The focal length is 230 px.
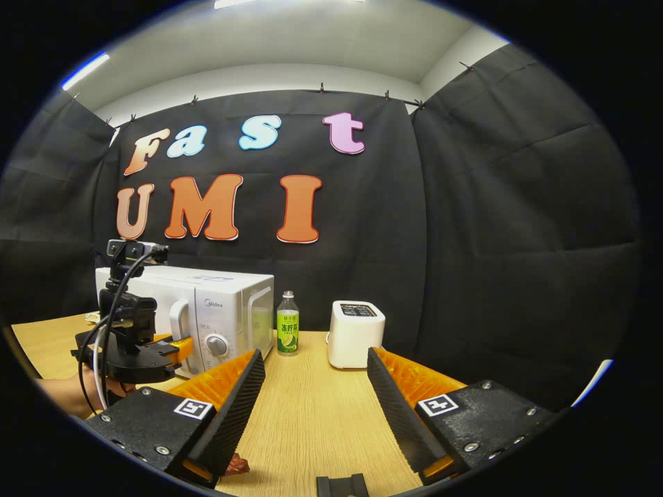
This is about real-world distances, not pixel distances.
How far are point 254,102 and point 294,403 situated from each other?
131.4 cm

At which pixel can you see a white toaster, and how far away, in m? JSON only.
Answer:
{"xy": [356, 330], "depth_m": 0.460}

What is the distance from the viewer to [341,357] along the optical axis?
464mm

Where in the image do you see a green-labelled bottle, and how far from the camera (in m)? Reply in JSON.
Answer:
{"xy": [287, 323], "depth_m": 0.546}

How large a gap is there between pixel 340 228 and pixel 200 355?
662mm

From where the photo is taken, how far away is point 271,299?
0.569m

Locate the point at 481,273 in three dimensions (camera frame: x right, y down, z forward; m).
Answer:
(0.513, 0.092, 0.612)

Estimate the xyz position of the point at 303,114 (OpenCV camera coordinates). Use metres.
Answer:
(-0.113, -0.711, 0.836)

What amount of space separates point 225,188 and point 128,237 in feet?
1.854

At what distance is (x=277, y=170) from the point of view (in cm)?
80.6

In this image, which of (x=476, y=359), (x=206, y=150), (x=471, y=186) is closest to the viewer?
(x=476, y=359)

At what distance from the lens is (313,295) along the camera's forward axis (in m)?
0.796

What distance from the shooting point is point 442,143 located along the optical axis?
78.0 centimetres

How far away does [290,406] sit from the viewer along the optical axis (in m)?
0.303

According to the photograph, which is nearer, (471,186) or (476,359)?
(476,359)

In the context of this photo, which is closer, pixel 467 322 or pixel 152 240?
pixel 467 322

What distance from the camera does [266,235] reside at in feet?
2.586

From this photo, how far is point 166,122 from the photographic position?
0.712 meters

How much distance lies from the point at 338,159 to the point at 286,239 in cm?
42.9
